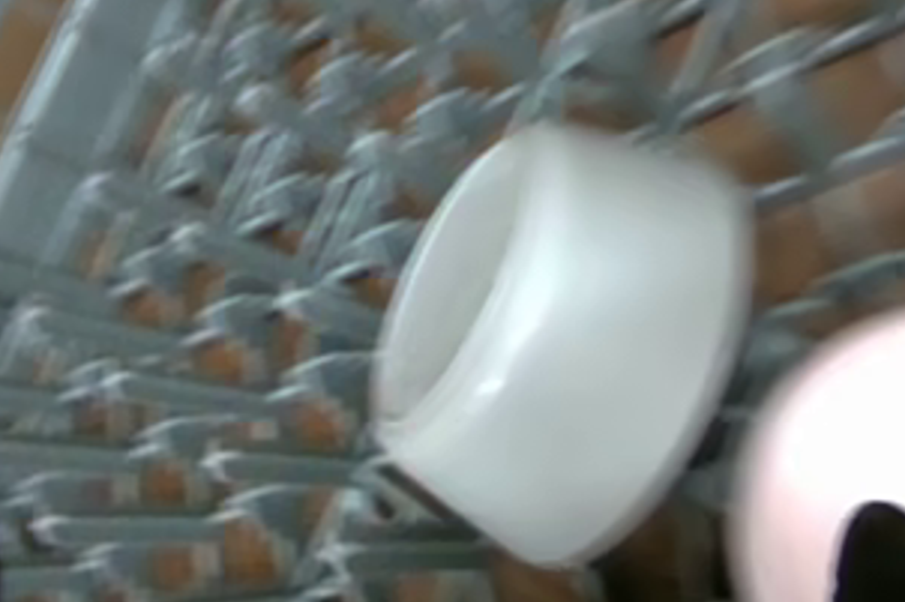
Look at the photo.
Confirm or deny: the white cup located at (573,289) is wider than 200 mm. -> No
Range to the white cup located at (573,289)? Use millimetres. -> 225 mm
